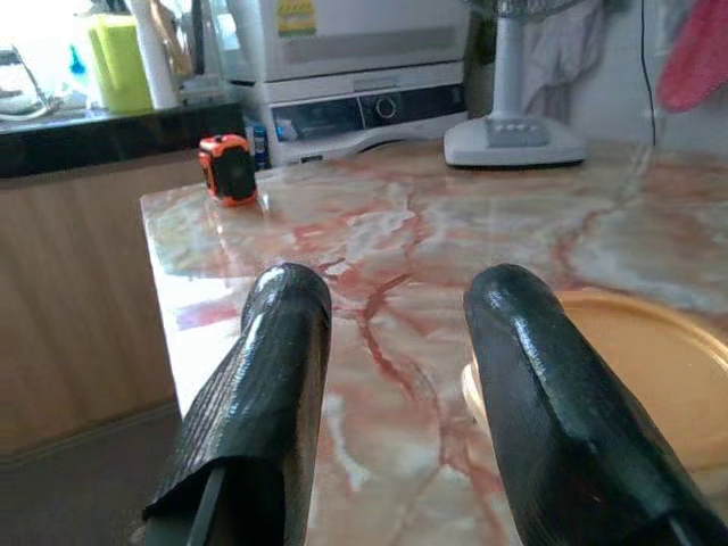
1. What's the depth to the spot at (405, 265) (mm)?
443 mm
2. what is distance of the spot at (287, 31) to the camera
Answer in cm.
94.5 cm
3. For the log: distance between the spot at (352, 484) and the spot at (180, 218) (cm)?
50.5 cm
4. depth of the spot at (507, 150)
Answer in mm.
715 mm
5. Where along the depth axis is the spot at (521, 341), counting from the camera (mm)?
76 mm
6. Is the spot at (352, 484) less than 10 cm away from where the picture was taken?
nope
